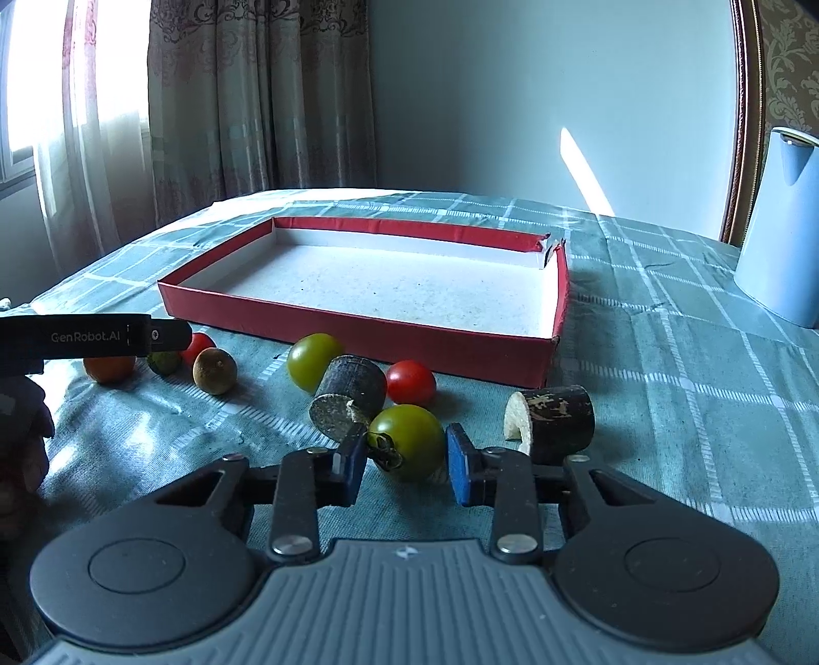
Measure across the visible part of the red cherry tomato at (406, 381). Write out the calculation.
Actual size ≈ 2.6 cm
Opposite edges: (386, 379), (436, 385)
Size in pixels = √((436 - 386)² + (385 - 379)²) = 50 px
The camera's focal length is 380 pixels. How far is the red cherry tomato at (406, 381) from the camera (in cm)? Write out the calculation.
Distance from the camera = focal length · actual size / size in pixels = 380 · 2.6 / 50 = 19.8 cm
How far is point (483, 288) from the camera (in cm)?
32.1
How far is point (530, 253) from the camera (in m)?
0.35
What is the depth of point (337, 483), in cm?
9.0
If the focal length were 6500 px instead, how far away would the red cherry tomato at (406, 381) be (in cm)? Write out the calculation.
Distance from the camera = focal length · actual size / size in pixels = 6500 · 2.6 / 50 = 338.0 cm
